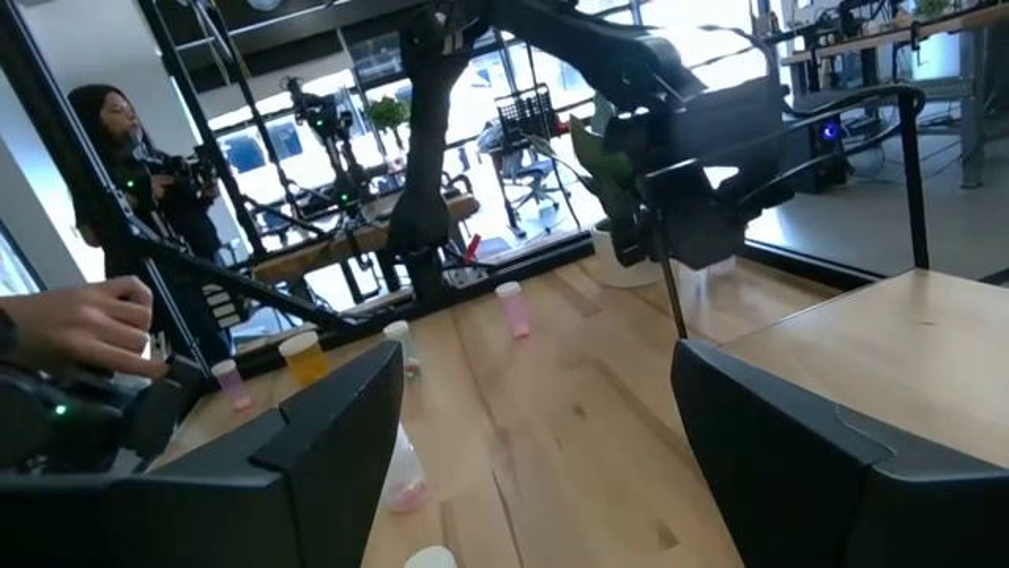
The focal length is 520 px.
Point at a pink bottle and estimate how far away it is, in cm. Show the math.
Position in the image: (510, 291)
Edges: (506, 284), (525, 334)
Size in the image = √((525 − 506)² + (334 − 284)²) = 53 px
Real size ≈ 6.0 cm
Depth = focal length × real size ÷ size in the image = 520 × 6.0 ÷ 53 = 58.9 cm
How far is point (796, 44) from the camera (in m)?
3.216
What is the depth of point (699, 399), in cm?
9.6
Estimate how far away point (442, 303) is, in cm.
76.3
